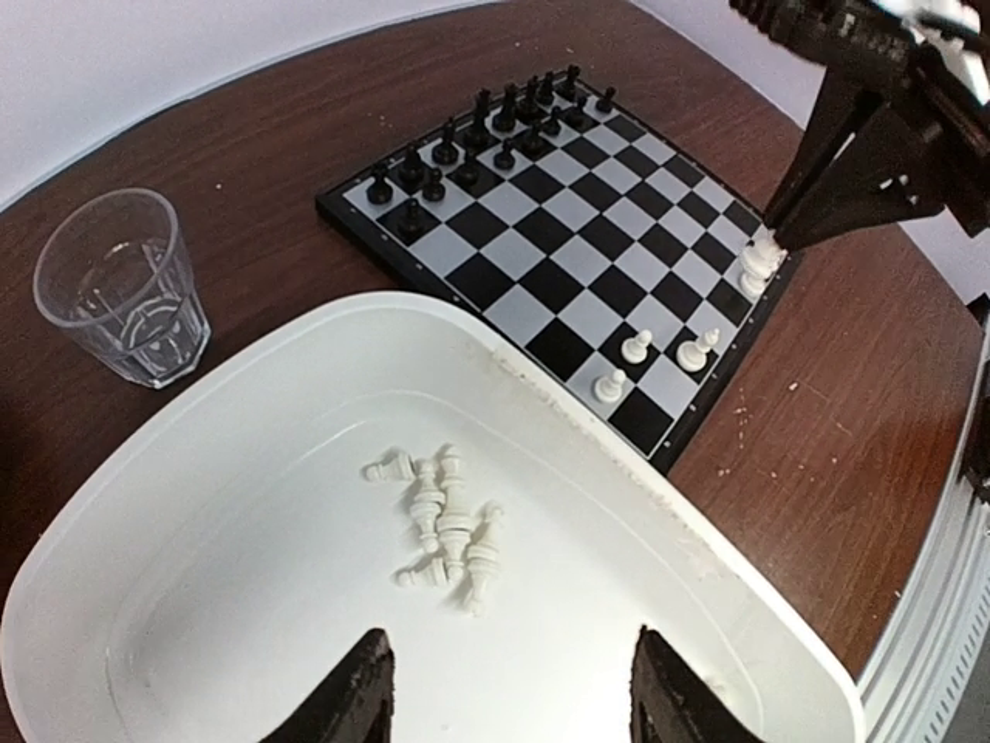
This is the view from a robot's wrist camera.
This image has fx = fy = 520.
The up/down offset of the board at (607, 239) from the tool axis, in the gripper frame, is 0.036 meters up.
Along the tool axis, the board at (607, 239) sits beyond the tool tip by 0.295 meters.
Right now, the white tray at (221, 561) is 0.204 meters from the gripper tips.
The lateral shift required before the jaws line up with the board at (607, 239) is 0.063 meters right.
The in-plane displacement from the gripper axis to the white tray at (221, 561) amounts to 0.149 meters left and 0.089 meters down.
